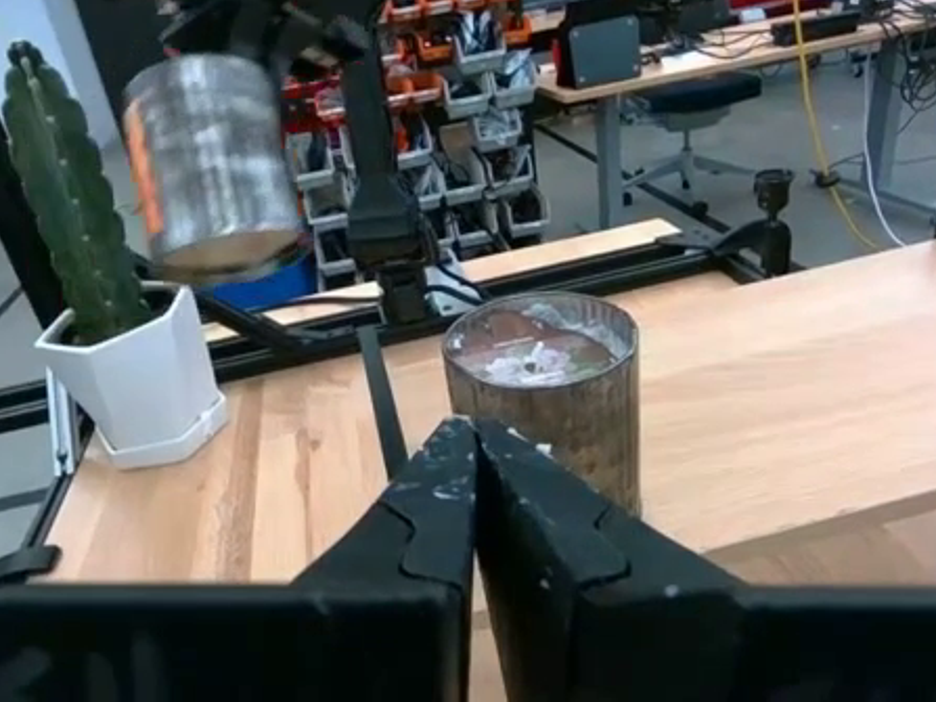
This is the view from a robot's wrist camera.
Judging from the image, how far is the cactus at [72, 187] from the held jar at [214, 162]? 324 mm
How wide is the cactus at [72, 187], for grasping purposes? 66 mm
From end to end, how long is the cactus at [72, 187]? 247 mm
How far away from the viewer does the held jar at [214, 162] sit? 297 mm
When you look at this picture and think about how far things are from the camera, which would you say is nearer, the cactus at [72, 187] or the grey jar at [541, 401]? the grey jar
